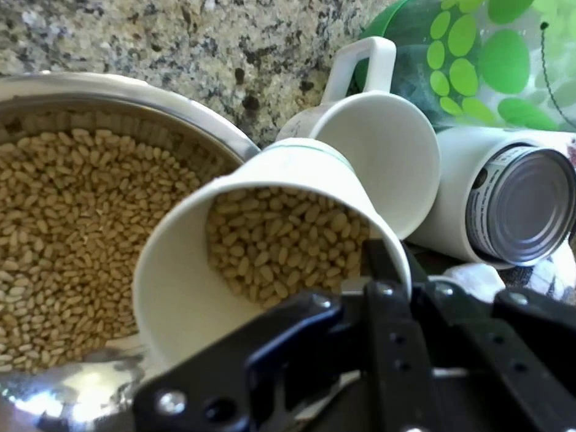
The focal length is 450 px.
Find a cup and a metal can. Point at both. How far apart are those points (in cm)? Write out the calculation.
Cup: at (370, 123), depth ≈ 27.9 cm
Metal can: at (523, 199), depth ≈ 27.6 cm
Offset across the image ≈ 10.4 cm
Depth offset = 27.9 - 27.6 = 0.3 cm
Distance = √(offset across the image² + depth offset²) = √(10.4² + 0.3²) = 10.4 cm
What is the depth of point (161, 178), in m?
0.284
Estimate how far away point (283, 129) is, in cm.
32.0
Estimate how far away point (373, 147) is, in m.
0.304
